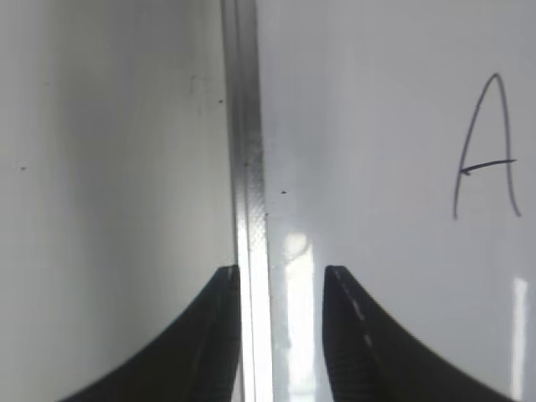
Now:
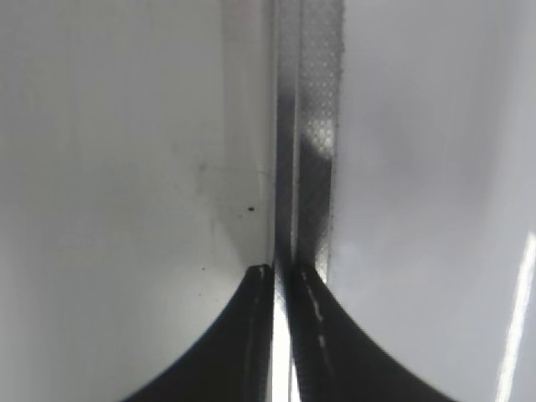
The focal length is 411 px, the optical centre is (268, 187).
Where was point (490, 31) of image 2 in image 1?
[332, 14]
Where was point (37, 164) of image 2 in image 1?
[126, 78]
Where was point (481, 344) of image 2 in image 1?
[358, 183]
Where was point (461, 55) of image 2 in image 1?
[321, 25]
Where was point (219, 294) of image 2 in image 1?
[213, 151]
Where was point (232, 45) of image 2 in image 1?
[218, 22]
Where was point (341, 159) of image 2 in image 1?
[271, 75]
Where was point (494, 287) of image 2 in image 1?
[358, 147]
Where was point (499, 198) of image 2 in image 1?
[351, 96]
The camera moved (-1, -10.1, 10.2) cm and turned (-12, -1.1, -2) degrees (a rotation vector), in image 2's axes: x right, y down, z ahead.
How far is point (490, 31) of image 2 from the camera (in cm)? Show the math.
In image 1: (332, 14)
Lens distortion: small
Corrected for the turn = (332, 14) rotated by (12, 1.1, 2) degrees = (357, -97)
Disparity in x = 357 - 490 = -133 px
Pixels from centre = 357 - 268 = 89 px
Depth = (focal length * move right - pixels from centre * move ahead) / disparity = (411 * (-1) - 89 * 10.2) / (-133) = (-411 - 907.8) / (-133) = -1318.8 / (-133) = 9.9 cm
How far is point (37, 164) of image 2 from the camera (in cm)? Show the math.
In image 1: (126, 78)
Lens distortion: small
Corrected for the turn = (126, 78) rotated by (12, 1.1, 2) degrees = (129, -25)
Disparity in y = -25 - 164 = -189 px
Pixels from centre = -25 - 187 = -212 px
Depth = (focal length * move down - pixels from centre * move ahead) / disparity = (411 * (-10.1) - (-212) * 10.2) / (-189) = (-4151.1 - (-2162.4)) / (-189) = -1988.7 / (-189) = 10.5 cm
